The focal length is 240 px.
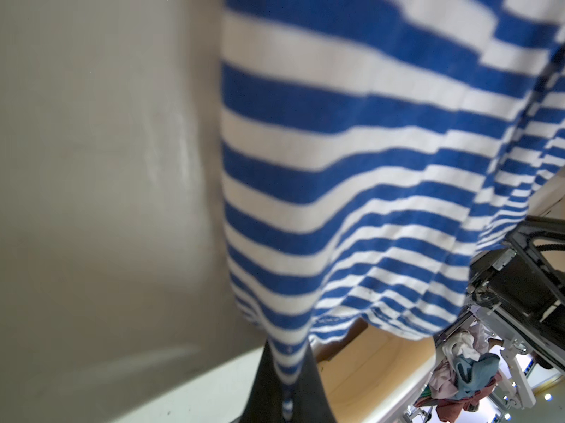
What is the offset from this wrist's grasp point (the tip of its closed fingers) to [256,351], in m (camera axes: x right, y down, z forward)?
(-0.013, 0.010, 0.015)

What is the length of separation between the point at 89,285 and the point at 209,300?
0.030 metres

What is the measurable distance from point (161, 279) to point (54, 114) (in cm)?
3.8

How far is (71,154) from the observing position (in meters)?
0.036

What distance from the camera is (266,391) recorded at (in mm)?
64

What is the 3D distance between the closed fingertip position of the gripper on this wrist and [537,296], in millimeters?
394

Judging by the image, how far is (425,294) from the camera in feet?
0.297

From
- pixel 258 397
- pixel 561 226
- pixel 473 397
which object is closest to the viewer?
pixel 258 397

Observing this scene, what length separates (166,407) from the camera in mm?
94

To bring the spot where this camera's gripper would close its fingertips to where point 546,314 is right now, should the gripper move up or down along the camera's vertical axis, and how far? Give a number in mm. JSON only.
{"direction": "down", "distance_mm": 71}

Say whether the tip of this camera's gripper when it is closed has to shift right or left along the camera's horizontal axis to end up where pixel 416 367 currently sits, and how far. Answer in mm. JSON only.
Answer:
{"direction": "right", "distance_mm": 77}

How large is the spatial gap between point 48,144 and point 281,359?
66 millimetres

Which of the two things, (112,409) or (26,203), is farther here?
(112,409)

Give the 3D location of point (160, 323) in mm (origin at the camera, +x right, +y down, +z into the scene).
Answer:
(-34, 29, 67)

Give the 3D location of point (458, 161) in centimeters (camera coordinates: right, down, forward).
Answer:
(4.7, -1.2, 6.1)

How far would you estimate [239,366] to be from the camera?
108mm

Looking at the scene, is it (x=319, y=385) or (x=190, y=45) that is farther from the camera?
(x=319, y=385)

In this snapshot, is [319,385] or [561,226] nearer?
[319,385]

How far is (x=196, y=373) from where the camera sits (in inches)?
3.62

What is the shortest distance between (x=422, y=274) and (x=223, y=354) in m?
0.082

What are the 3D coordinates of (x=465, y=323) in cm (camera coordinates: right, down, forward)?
(51.2, 29.3, 64.9)

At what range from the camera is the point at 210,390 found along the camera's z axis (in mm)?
106

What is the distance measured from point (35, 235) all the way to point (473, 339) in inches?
33.80

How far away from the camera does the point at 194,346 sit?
8.1cm

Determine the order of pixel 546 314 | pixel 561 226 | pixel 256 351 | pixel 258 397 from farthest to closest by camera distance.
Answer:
pixel 546 314, pixel 561 226, pixel 256 351, pixel 258 397

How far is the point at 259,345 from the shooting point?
10.6 centimetres

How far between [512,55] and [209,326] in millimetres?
105
